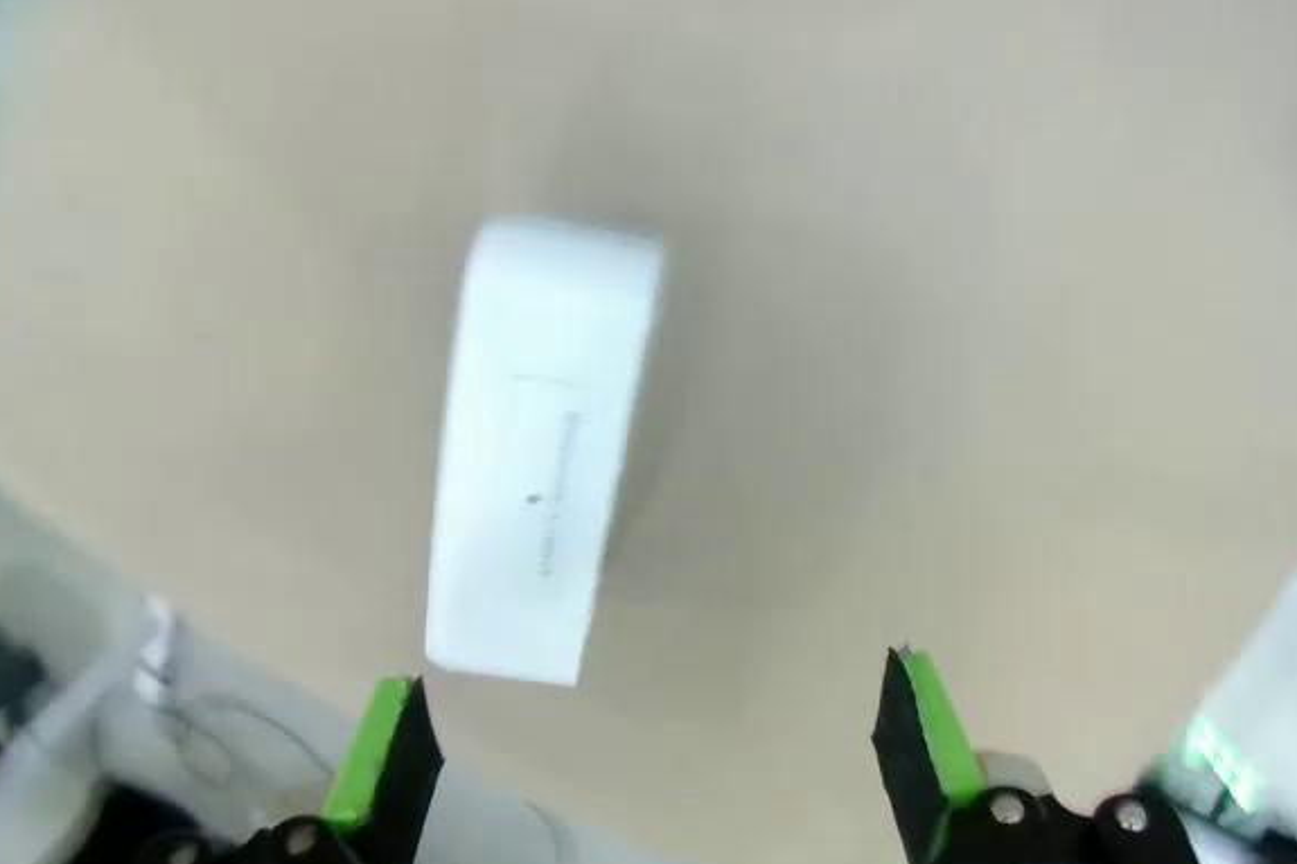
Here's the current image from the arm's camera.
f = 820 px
> Give me the width of the box, please.
Options: 92 mm | 50 mm
50 mm
> the depth at the box?
Options: 358 mm | 215 mm | 129 mm | 596 mm
215 mm
